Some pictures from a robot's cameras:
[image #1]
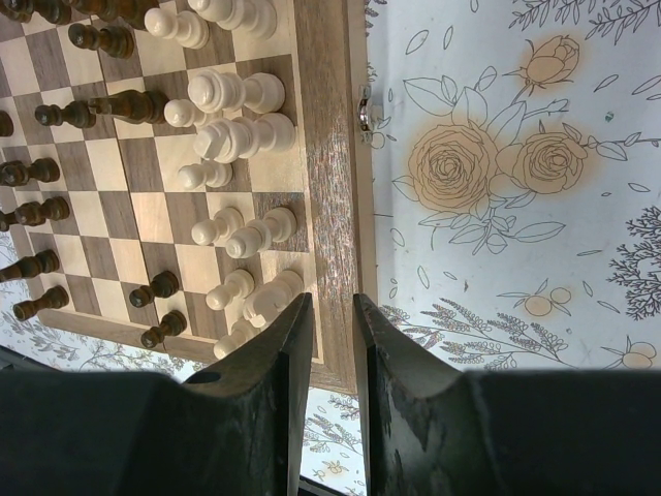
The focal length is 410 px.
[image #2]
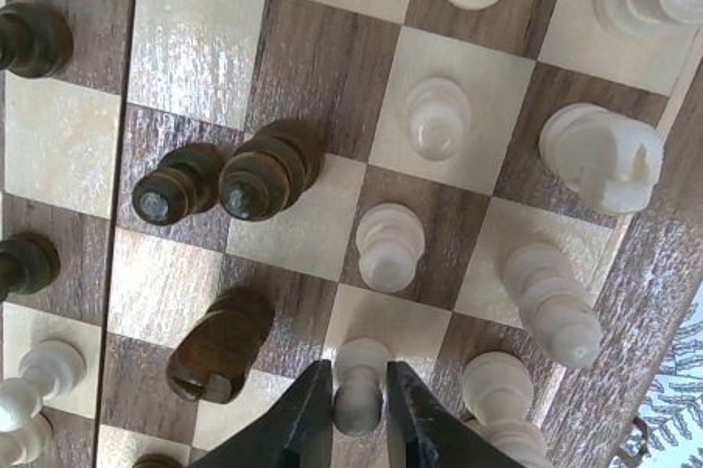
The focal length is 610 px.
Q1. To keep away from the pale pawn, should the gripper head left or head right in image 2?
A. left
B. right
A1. B.

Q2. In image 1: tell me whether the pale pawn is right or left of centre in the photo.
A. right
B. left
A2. B.

